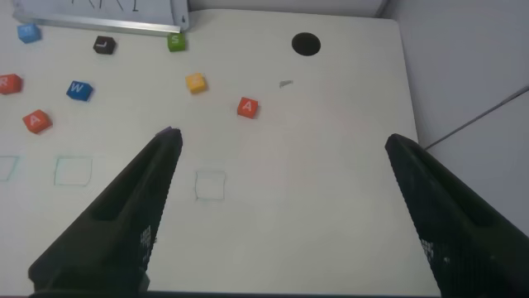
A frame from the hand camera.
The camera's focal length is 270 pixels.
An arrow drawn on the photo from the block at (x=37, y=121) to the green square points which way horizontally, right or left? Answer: right
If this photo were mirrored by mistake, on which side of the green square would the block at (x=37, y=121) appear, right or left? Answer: right
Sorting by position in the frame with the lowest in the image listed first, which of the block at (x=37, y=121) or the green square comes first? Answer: the block
